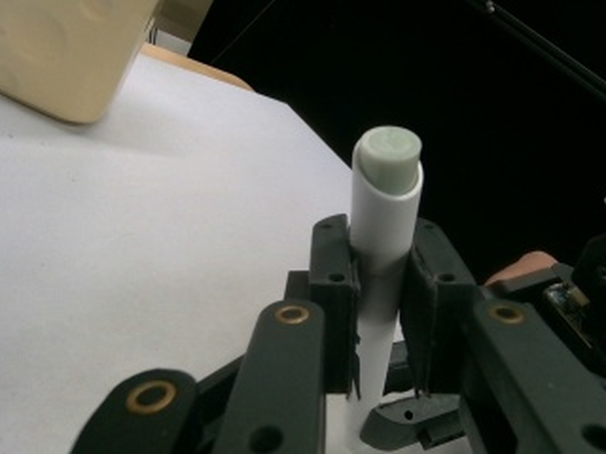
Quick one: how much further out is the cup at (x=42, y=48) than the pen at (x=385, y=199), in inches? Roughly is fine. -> 6 in
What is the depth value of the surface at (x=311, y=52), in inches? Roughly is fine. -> 59 in
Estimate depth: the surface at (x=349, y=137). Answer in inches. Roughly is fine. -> 56 in
